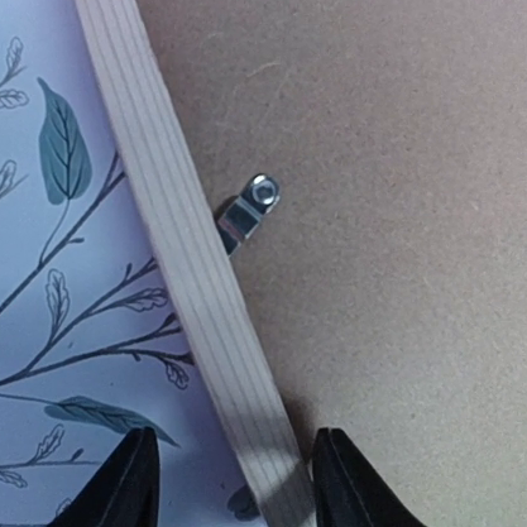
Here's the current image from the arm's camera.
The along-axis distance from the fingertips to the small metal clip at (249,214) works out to 33 millimeters.
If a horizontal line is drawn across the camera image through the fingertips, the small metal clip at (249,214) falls above it.
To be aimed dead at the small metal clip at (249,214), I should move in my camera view up.
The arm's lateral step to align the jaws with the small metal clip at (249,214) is 3 millimeters right.
